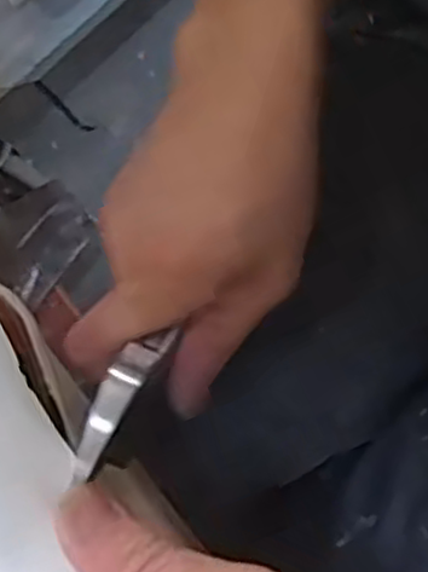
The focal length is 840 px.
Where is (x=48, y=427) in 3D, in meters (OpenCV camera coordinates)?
(-0.050, 0.042, 0.254)

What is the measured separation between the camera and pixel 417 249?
423mm

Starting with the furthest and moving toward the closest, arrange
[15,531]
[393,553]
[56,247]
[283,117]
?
1. [56,247]
2. [393,553]
3. [283,117]
4. [15,531]

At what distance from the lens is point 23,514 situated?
9.68 inches

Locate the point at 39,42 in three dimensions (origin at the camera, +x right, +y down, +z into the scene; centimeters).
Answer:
(-18.7, -26.0, 87.8)

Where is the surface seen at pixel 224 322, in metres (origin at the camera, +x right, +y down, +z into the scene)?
(0.004, 0.012, 0.291)

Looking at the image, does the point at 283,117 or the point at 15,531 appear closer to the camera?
the point at 15,531

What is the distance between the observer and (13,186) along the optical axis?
0.97 m

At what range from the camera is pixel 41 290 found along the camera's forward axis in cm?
82.5

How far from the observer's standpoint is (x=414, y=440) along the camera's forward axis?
39.7 centimetres

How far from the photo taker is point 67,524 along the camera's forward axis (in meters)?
0.24

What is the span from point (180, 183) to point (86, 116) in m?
0.80

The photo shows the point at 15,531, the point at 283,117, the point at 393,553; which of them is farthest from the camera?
the point at 393,553

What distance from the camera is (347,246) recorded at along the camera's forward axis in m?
0.42

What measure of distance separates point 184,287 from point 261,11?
102 millimetres

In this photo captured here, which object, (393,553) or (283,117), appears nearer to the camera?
(283,117)

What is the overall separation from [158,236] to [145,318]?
27mm

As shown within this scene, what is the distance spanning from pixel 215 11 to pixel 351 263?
0.17m

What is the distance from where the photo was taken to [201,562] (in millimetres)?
236

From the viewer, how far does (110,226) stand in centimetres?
28.9

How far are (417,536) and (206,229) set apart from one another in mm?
185

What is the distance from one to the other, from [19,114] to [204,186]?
2.692 ft
